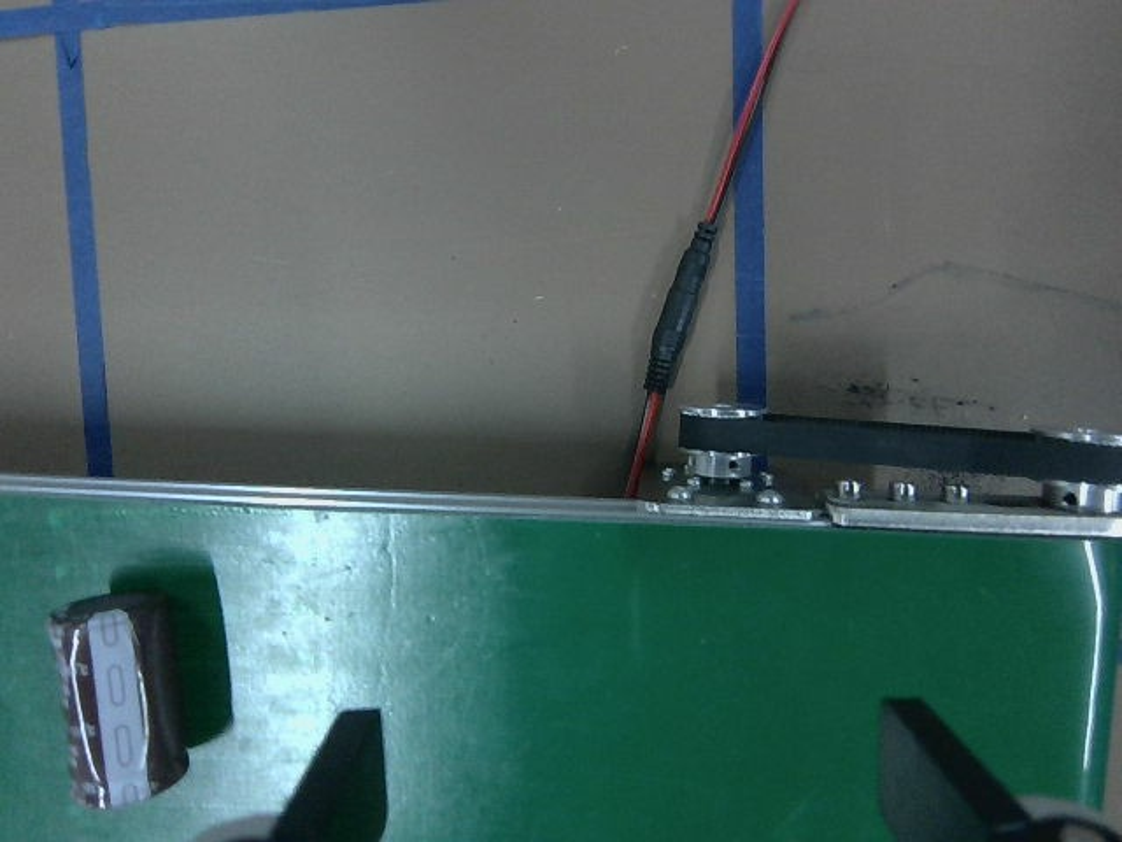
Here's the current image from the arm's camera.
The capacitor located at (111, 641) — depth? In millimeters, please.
approx. 233 millimeters

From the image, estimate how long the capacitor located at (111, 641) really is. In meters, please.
approx. 0.061 meters

